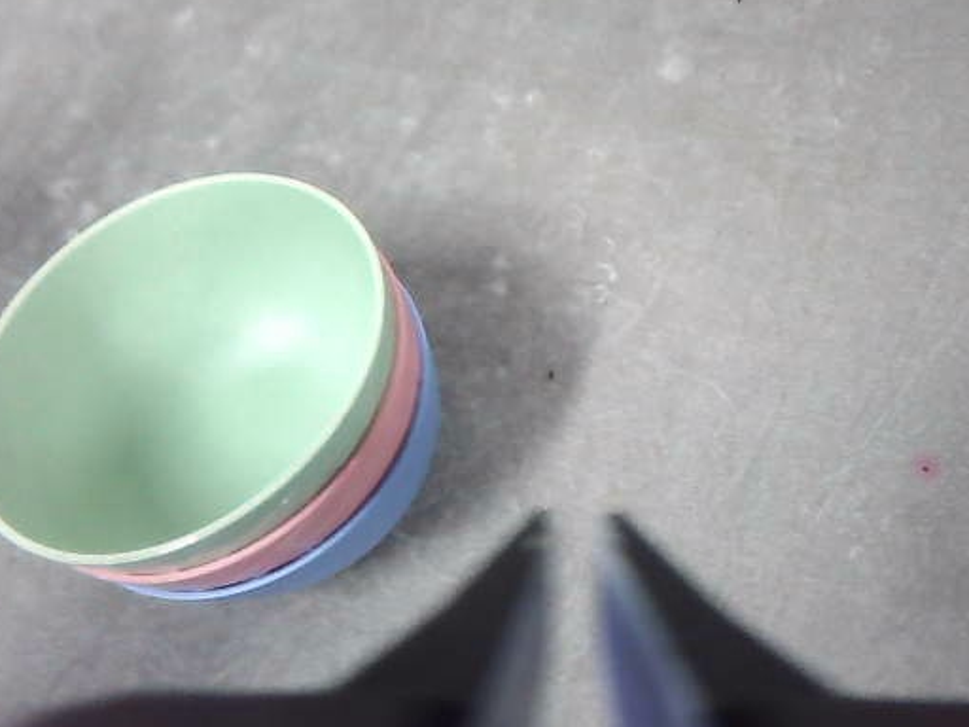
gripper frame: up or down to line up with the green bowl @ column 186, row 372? Down.
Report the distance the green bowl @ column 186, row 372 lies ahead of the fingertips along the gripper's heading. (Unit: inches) 8.4 inches.
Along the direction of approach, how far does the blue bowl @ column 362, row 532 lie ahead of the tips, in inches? 5.5 inches.
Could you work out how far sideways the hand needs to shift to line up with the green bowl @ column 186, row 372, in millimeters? 161 millimeters to the left.
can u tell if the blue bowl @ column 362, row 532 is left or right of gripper Left.
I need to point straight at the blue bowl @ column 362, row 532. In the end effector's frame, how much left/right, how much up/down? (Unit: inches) 2.9 inches to the left; 3.5 inches down.
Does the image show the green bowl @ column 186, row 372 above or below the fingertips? Above.
